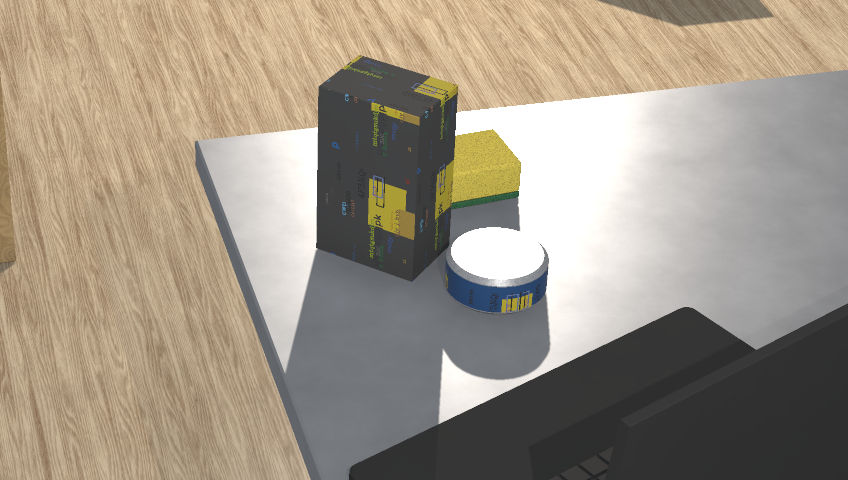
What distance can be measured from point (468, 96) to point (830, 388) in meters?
2.281

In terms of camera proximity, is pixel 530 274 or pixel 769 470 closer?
pixel 769 470

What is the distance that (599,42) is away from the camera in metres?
3.785

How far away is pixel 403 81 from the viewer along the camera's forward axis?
1.666 meters

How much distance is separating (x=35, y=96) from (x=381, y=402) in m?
2.100

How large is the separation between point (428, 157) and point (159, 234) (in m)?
1.591

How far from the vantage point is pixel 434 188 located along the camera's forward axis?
168.6cm

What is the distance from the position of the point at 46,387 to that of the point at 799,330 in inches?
69.17

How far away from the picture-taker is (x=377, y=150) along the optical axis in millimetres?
1655

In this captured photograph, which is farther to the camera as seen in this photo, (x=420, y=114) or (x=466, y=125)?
(x=466, y=125)

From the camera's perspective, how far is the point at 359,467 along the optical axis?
1.484 m

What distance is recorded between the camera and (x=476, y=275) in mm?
1656

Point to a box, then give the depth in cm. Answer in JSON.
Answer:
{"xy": [385, 166], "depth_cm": 165.9}

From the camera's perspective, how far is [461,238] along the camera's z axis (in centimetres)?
170.0

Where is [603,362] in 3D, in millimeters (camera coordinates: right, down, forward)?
(141, 96, 1603)

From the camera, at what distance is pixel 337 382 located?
1587 millimetres

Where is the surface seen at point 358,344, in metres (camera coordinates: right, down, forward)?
(-0.052, 0.083, 1.630)

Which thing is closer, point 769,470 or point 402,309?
point 769,470
